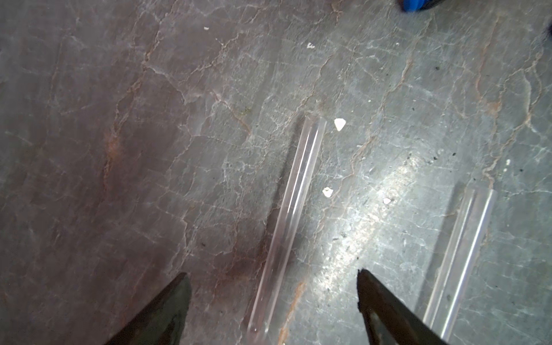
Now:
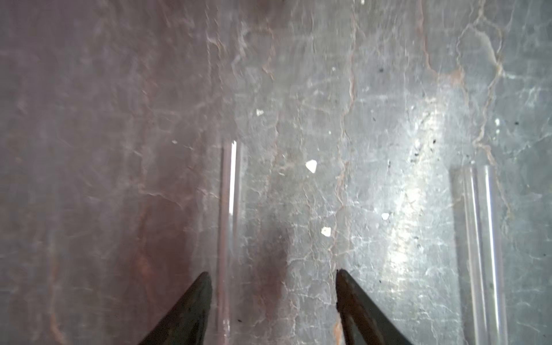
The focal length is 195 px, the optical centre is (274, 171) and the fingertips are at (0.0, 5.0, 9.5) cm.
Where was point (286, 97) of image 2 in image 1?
[342, 46]
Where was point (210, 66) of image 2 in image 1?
out of view
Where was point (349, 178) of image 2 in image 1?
[369, 151]
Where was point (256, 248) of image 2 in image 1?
[250, 178]
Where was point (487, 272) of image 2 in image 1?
[449, 284]
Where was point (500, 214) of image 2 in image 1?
[480, 240]
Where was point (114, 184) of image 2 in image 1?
[112, 38]
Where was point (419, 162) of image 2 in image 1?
[434, 166]
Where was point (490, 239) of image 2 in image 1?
[467, 258]
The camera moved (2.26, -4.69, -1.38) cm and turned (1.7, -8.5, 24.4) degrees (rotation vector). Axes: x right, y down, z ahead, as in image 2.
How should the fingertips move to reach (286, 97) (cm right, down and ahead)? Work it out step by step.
In image 1: (342, 46)
Lens distortion: small
Corrected for the turn = (342, 46) rotated by (-1.7, 8.5, -24.4) degrees = (314, 26)
Parallax in y = 26 − 97 = -71 px
Pixels from centre = 26 − 171 = -145 px
Depth = (focal length × move down − pixels from centre × move ahead) / parallax = (195 × (-4.69) − (-145) × (-1.38)) / (-71) = (-914.55 − 200.1) / (-71) = -1114.65 / (-71) = 15.7 cm
Right of the camera ≈ 1.0 cm
Down from the camera ≈ -5.6 cm
Offset = (right, down, depth) − fingertips = (1.0, -5.6, 15.7) − (0.0, 5.0, 9.5) = (1.0, -10.6, 6.2) cm
Between the fingers? no
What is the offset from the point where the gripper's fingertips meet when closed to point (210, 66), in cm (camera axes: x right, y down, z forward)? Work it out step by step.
In image 1: out of view, so can't triangulate
Depth by eye ≈ 17.1 cm
Right of the camera ≈ -5.7 cm
Down from the camera ≈ -8.7 cm
Offset = (right, down, depth) − fingertips = (-5.7, -8.7, 17.1) − (0.0, 5.0, 9.5) = (-5.7, -13.7, 7.6) cm
Between the fingers? no
